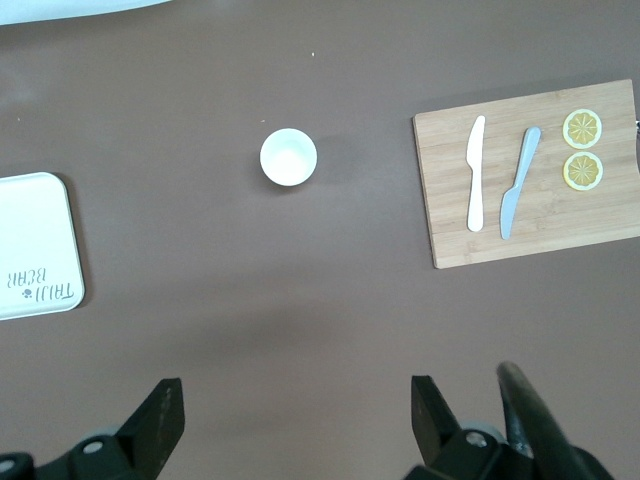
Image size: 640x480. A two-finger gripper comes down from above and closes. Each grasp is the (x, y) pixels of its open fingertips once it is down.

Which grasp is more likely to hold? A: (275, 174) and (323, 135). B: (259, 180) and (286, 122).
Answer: B

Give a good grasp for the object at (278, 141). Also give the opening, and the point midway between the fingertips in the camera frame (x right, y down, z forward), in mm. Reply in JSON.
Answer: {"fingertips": [[264, 178], [317, 144]], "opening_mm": 90, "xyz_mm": [-45, -115, 555]}

